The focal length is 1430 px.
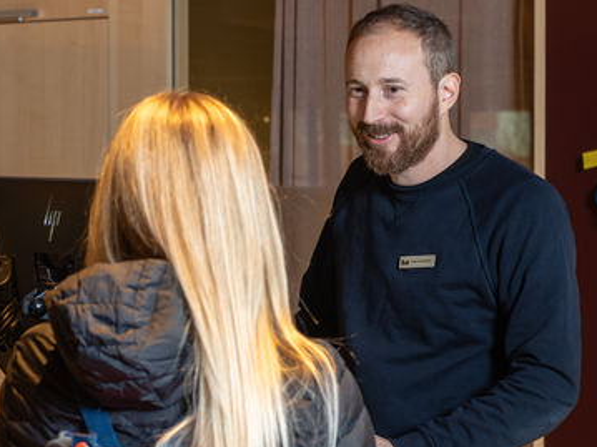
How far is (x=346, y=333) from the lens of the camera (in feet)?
9.10

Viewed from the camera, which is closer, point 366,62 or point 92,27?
point 366,62

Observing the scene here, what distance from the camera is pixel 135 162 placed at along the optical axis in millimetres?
1712

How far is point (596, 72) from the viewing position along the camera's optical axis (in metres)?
4.25

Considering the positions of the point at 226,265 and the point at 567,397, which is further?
the point at 567,397

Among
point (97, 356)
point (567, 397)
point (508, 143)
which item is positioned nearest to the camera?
point (97, 356)

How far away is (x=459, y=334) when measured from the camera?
2.66 metres

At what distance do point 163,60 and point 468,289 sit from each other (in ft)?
7.90

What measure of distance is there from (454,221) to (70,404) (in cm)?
114

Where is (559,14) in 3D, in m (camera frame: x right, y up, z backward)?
(0.77, 0.62, -4.28)

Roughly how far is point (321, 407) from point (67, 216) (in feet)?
3.92

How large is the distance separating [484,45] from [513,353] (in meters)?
1.94

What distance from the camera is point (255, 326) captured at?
1.72 meters

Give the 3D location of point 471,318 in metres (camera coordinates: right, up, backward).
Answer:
(0.32, -0.18, -2.66)

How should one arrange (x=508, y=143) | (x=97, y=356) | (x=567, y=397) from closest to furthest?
(x=97, y=356) < (x=567, y=397) < (x=508, y=143)

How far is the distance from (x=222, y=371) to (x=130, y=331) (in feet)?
0.39

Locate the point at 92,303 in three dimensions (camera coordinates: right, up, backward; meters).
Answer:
(-0.24, -0.09, -1.63)

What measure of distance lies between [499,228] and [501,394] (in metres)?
0.31

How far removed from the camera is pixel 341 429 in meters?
1.75

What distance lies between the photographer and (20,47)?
5.07 metres

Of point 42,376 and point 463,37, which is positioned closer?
point 42,376

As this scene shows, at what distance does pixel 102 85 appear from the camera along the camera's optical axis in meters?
4.93

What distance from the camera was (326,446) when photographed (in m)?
1.73
